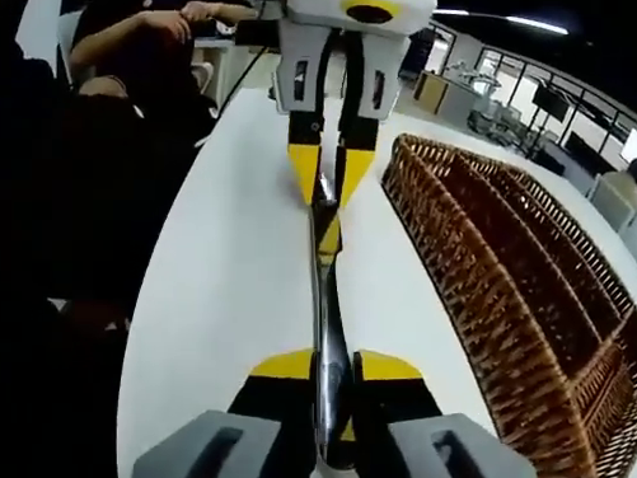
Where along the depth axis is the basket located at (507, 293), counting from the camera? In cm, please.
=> 11.3 centimetres.
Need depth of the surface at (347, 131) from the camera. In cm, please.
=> 17.4 centimetres.
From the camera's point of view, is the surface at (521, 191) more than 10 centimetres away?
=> Yep.
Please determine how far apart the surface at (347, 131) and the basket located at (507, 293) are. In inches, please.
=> 5.7 inches.
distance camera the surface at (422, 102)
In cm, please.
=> 421.1 centimetres.
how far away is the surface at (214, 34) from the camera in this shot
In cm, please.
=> 142.8 centimetres.
